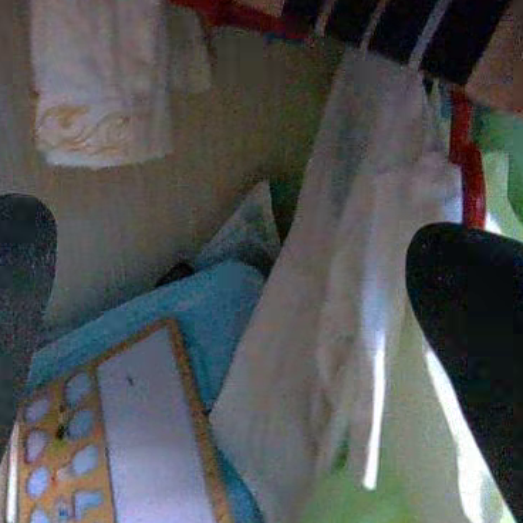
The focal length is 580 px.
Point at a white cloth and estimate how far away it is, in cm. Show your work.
Location: (97, 27)
Edge pixels: (30, 16), (163, 10)
Span in the image = √((163 − 30)² + (16 − 10)²) = 133 px
Real span ≈ 7.5 cm
Distance = focal length × real span / span in the image = 580 × 7.5 / 133 = 32.7 cm
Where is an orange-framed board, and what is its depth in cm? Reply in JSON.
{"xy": [125, 439], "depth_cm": 54.7}
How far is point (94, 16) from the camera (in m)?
0.331
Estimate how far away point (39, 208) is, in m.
0.096
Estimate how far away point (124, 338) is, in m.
0.626
